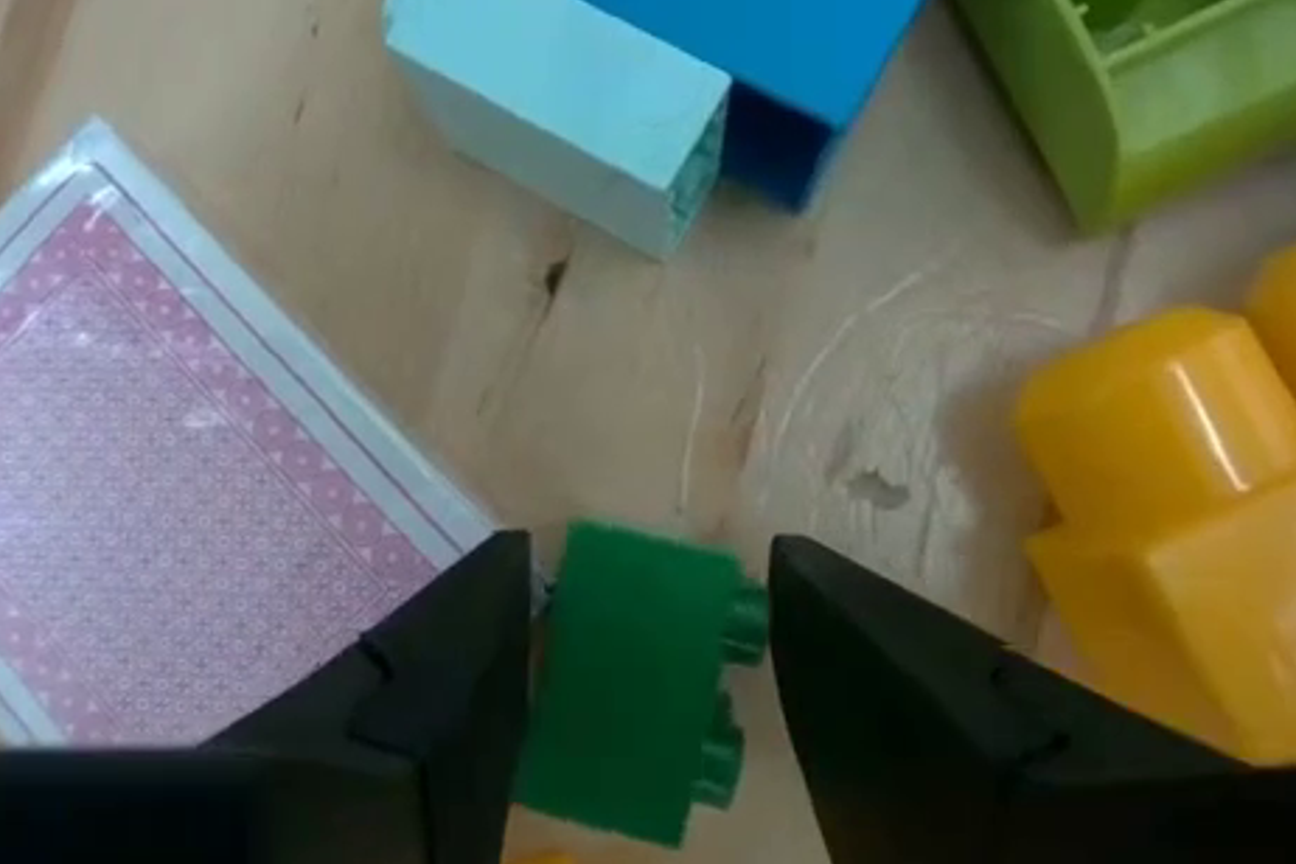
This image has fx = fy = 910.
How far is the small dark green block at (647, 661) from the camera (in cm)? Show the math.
True span ≈ 3.2 cm
Opposite edges: (614, 831), (672, 539)
Span in pixels = √((672 - 614)² + (831 - 539)²) = 298 px
Distance = focal length · true span / span in pixels = 910 · 3.2 / 298 = 9.8 cm
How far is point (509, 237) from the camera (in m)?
0.135
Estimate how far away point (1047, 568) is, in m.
0.116
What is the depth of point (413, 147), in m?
0.138
